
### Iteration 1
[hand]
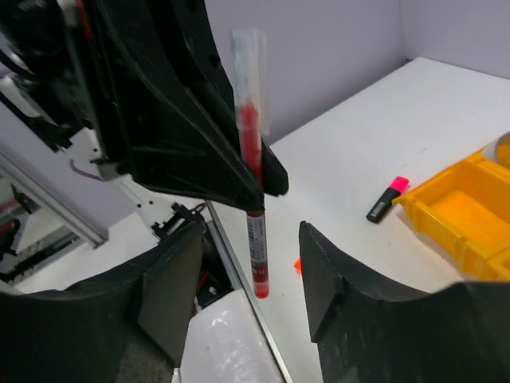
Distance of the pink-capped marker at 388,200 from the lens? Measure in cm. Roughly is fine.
Depth: 55 cm.

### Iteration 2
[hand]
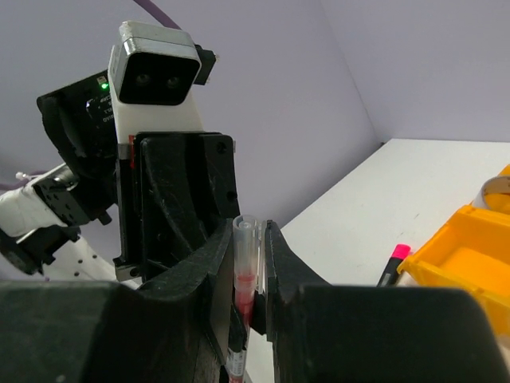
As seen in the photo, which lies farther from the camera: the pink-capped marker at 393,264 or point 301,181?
point 301,181
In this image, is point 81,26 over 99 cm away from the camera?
no

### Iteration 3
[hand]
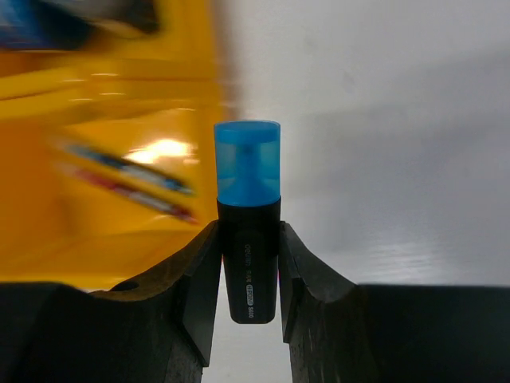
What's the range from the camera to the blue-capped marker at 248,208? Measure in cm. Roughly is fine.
Close to 12 cm.
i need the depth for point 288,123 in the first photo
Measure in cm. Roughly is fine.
I'd say 88 cm.
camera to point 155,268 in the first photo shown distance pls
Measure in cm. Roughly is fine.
That's 9 cm.

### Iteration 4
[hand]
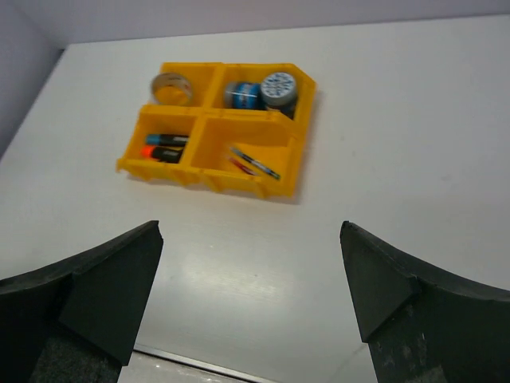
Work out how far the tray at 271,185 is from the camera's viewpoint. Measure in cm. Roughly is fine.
Close to 50 cm.
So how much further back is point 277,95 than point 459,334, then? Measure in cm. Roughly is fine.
49 cm, approximately.
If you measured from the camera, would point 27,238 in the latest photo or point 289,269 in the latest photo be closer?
That's point 289,269 in the latest photo.
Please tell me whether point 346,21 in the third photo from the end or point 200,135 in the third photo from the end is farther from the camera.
Looks like point 346,21 in the third photo from the end.
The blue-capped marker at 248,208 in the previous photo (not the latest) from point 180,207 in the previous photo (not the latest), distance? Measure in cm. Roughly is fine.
approx 14 cm
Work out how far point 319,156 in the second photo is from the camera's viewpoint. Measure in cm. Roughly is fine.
About 92 cm.
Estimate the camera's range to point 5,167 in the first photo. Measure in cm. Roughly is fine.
It's roughly 64 cm from the lens.
